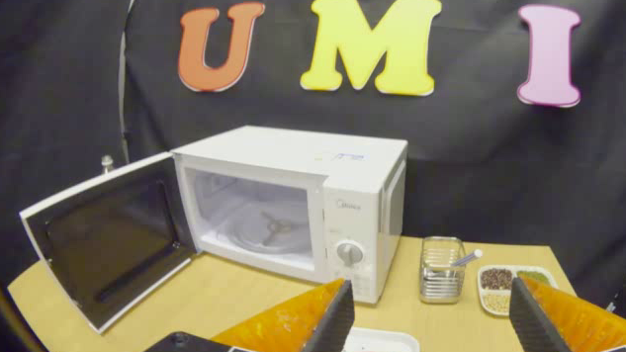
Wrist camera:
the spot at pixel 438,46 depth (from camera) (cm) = 68.3
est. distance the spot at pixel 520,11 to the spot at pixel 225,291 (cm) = 96.2
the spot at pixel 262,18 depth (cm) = 81.1
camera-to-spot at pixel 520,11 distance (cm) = 56.8
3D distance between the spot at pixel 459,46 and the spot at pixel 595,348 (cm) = 79.1
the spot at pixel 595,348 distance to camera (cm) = 5.5
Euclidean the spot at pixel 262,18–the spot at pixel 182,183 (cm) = 57.2
